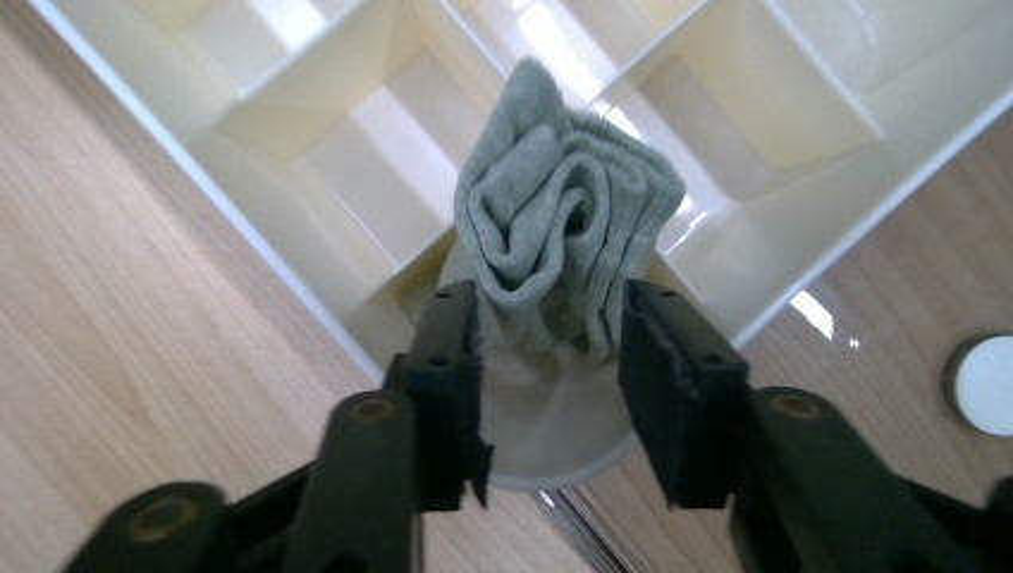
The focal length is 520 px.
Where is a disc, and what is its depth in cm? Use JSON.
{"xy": [985, 383], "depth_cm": 18.1}
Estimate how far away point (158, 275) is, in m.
0.18
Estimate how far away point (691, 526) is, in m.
0.18
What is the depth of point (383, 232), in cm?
17.6
